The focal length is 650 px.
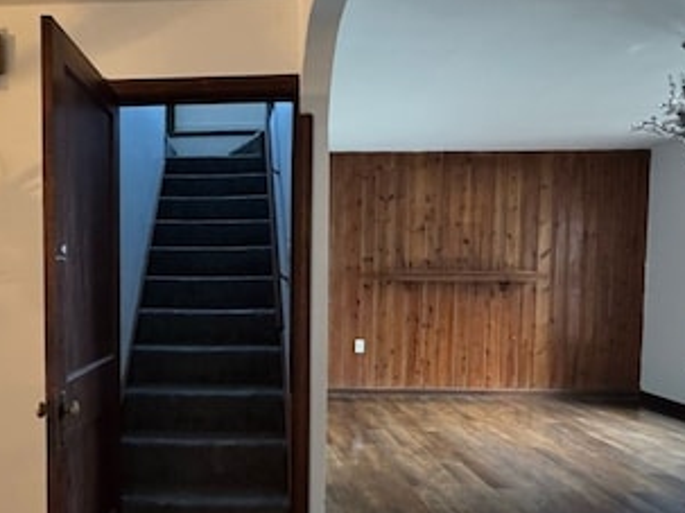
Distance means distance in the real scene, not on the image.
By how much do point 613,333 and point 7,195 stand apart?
6066 millimetres

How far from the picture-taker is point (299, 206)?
9.14ft

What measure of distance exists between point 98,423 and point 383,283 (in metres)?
4.54

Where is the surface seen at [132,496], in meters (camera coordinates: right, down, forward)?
(-0.97, 1.11, 2.78)

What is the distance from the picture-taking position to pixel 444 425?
5.50m

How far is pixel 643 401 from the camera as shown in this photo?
6841 mm

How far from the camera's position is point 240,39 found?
9.16ft

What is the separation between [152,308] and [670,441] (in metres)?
4.02

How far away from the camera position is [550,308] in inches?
273

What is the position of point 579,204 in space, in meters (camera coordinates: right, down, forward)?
(2.21, -0.47, 6.98)

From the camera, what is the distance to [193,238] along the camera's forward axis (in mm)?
4618

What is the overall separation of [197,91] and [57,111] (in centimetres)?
95

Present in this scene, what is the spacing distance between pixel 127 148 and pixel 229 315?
115cm

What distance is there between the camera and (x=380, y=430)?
17.2 ft

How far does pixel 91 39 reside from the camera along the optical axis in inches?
106

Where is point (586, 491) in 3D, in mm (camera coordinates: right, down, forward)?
(1359, 1378, 4022)

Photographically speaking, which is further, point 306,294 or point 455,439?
point 455,439

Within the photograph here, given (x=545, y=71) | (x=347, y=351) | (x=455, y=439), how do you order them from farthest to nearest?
(x=347, y=351)
(x=455, y=439)
(x=545, y=71)

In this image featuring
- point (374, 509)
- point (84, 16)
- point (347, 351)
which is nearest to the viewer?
point (84, 16)

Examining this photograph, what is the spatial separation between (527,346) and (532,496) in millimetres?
3155

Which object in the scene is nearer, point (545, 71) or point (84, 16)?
point (84, 16)

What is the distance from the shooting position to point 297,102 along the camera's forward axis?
2.77m

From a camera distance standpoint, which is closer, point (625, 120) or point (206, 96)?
point (206, 96)
